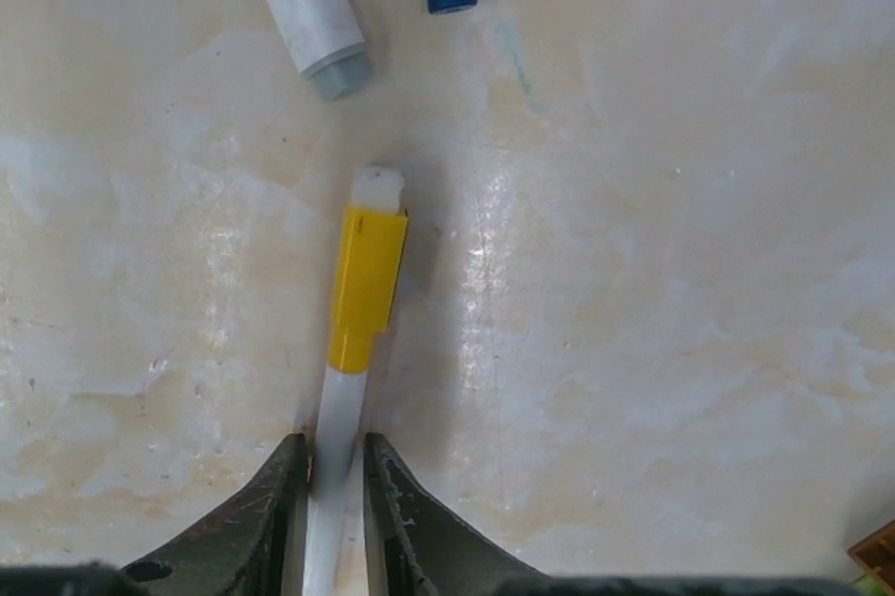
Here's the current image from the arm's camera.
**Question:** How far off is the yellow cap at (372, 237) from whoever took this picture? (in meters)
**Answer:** 0.120

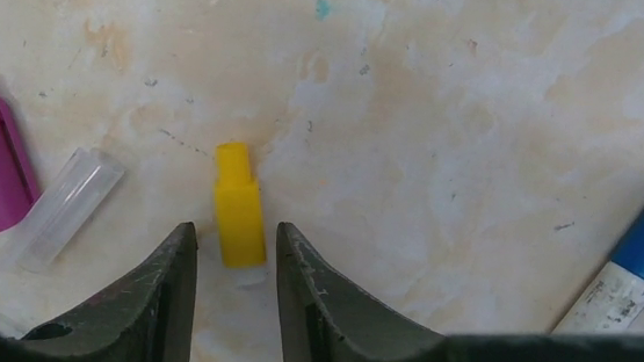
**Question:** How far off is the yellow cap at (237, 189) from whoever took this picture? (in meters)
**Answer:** 0.142

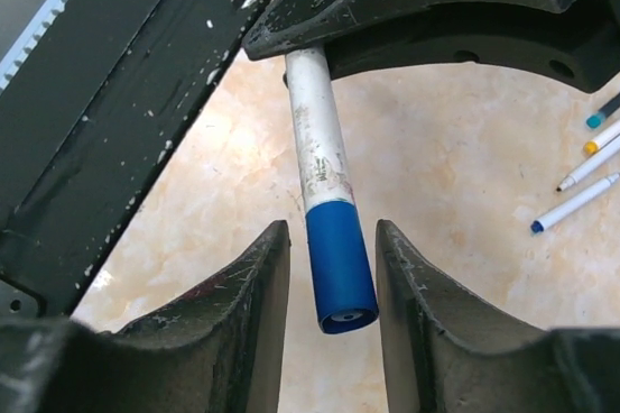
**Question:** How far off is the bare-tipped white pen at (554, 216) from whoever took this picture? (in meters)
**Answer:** 0.363

